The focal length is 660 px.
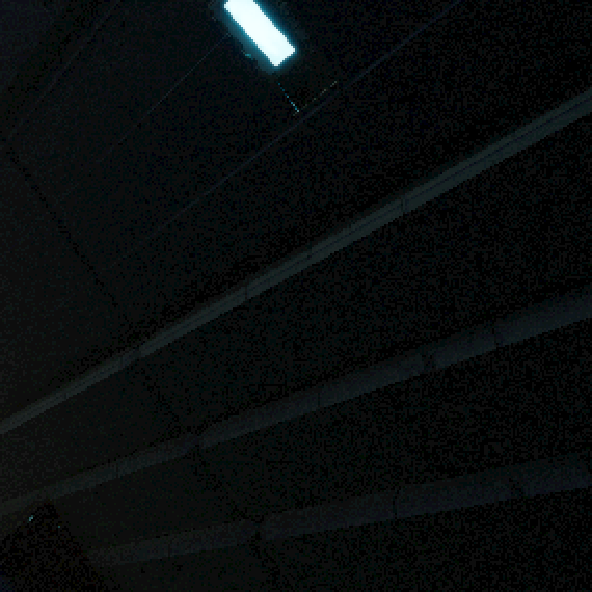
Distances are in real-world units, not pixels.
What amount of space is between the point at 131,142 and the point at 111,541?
4.78 metres

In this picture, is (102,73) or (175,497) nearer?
(102,73)

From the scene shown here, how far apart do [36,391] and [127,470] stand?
6.21 ft

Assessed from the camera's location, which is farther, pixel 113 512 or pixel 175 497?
pixel 113 512

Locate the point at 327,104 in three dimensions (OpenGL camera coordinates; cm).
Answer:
(19, 120, -404)

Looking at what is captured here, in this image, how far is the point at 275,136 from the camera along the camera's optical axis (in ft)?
14.2

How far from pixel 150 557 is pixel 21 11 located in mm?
5632

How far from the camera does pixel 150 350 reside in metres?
5.83

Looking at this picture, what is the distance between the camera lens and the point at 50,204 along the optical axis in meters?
5.91

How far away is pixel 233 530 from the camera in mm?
6559

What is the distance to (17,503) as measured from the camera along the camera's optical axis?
884 cm

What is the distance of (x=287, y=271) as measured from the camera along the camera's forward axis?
182 inches

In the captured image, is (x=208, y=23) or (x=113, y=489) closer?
(x=208, y=23)

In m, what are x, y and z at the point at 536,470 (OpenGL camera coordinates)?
(1.47, -1.03, -4.51)

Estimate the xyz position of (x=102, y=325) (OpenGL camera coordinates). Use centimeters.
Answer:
(-186, -25, -636)

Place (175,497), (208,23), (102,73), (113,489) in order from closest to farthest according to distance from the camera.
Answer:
(208,23) < (102,73) < (175,497) < (113,489)

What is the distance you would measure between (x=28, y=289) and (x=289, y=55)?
13.7 ft

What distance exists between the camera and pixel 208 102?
4474 millimetres

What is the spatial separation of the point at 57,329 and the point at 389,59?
15.2ft

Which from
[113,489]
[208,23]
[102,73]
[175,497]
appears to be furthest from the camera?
[113,489]

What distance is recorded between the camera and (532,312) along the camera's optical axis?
3.96 meters

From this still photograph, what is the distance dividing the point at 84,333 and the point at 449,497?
3.67 meters

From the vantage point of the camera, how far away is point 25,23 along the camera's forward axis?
4681mm
